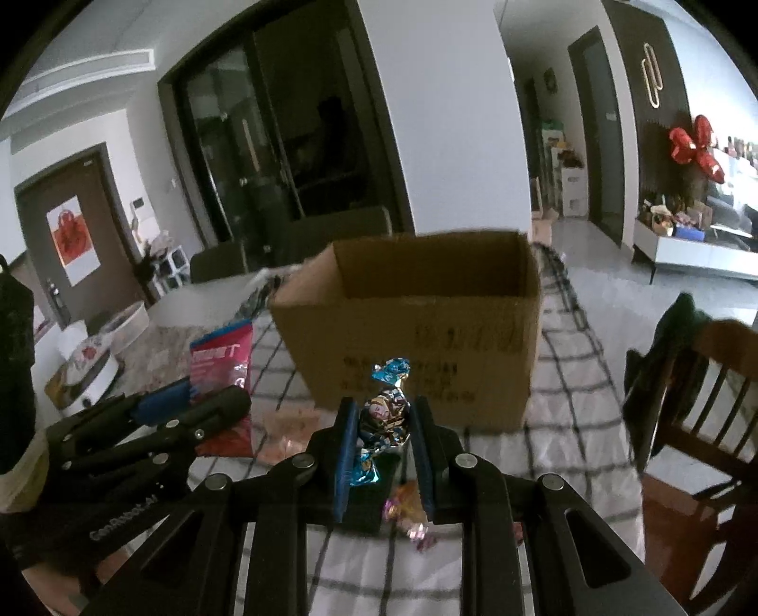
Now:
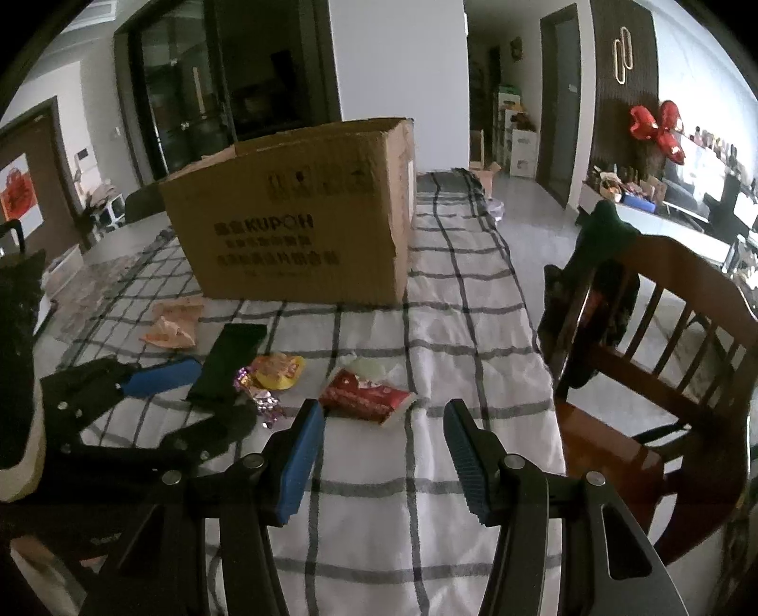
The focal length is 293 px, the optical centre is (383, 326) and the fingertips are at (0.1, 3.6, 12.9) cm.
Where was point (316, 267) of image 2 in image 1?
[451, 403]
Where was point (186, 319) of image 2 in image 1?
[306, 436]
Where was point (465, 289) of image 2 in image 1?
[574, 405]
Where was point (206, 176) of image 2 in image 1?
[341, 313]
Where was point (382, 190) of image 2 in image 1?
[530, 349]
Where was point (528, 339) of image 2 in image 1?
[625, 454]
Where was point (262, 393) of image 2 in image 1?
[416, 526]
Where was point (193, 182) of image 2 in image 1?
[322, 316]
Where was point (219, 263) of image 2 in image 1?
[341, 386]
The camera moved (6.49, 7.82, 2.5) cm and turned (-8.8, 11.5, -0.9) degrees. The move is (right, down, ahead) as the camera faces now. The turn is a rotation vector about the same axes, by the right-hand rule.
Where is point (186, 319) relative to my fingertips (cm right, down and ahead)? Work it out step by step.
Same point in image 1: (306, 436)
Lens distortion: too large to triangulate
Depth ~ 24.9 cm
Right of the camera ~ -20.0 cm
Down from the camera ~ -0.7 cm
From the fingertips = (right, down, depth) - fingertips = (-20.0, -0.7, 24.9) - (0.1, 3.6, 12.9) = (-20.1, -4.3, 12.0) cm
Is that point where the fingertips would close? no
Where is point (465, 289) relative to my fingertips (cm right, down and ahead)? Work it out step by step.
Same point in image 1: (574, 405)
Lens distortion: too large to triangulate
Depth ~ 26.9 cm
Right of the camera ~ 7.8 cm
Down from the camera ~ -3.5 cm
From the fingertips = (right, down, depth) - fingertips = (7.8, -3.5, 26.9) - (0.1, 3.6, 12.9) = (7.7, -7.1, 14.0) cm
Is that point where the fingertips would close? no
